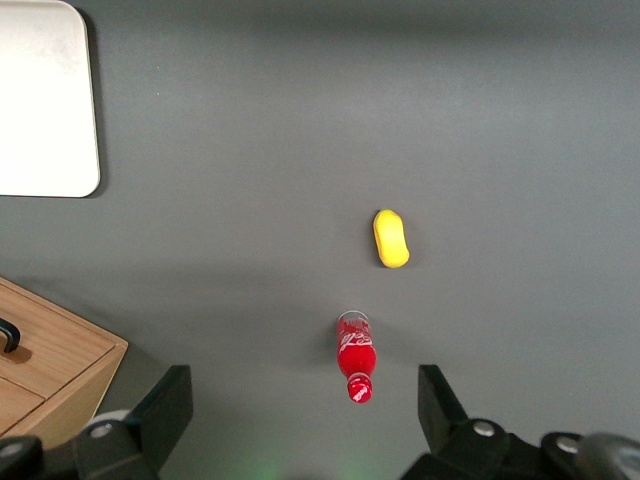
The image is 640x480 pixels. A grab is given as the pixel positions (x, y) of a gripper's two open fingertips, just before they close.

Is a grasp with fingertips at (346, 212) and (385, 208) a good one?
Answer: No

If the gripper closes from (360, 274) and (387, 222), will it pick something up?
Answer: No

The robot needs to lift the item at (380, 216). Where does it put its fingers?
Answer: [[369, 241], [408, 232]]

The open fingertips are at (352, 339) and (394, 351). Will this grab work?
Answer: No

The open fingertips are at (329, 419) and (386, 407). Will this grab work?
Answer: No

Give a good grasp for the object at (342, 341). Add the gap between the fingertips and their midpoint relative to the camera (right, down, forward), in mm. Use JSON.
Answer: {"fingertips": [[338, 378], [377, 372]], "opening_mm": 48, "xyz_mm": [40, 163, 466]}

